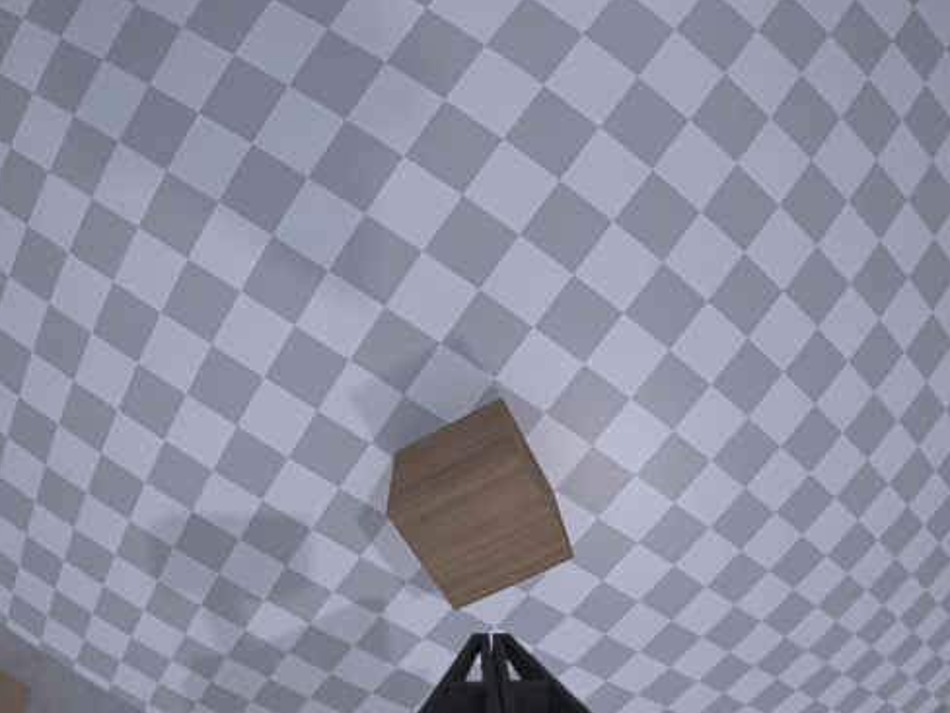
Compute the depth of the block at (477,507) in camera coordinates.
0.172 m

How far to go forward till I'm level with the point at (584,150)?
0.083 m

The point at (927,55) — how far ahead of the fingertips along the approach axis?
0.075 m

is the gripper right of the point at (927,55)
Yes or no?
No

Please state the horizontal and vertical adjustment that aligns the gripper's axis with the point at (584,150).
Right by 0.034 m, up by 0.109 m

